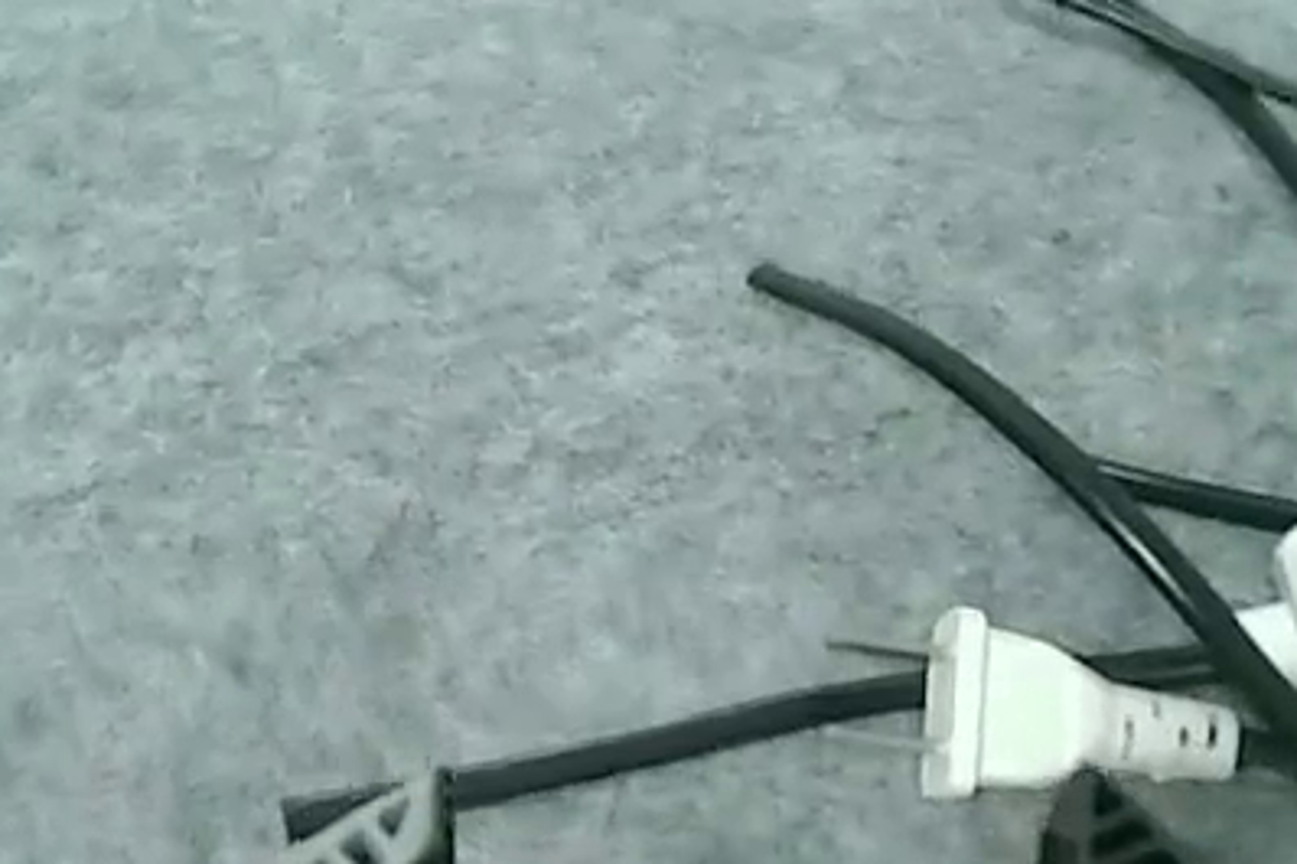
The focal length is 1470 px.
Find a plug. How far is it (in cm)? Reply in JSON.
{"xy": [1015, 715], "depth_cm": 19.4}
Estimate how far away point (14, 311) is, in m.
0.256
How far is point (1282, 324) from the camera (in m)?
0.245
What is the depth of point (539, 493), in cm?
22.9
